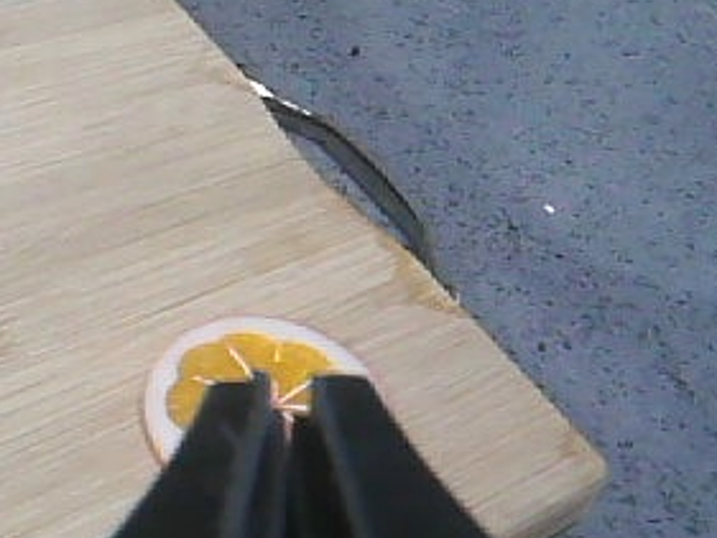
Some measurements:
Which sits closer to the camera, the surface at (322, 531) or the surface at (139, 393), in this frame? surface at (322, 531)
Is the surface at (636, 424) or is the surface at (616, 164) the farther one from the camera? surface at (616, 164)
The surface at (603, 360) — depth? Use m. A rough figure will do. 0.35
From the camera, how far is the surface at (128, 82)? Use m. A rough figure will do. 0.37
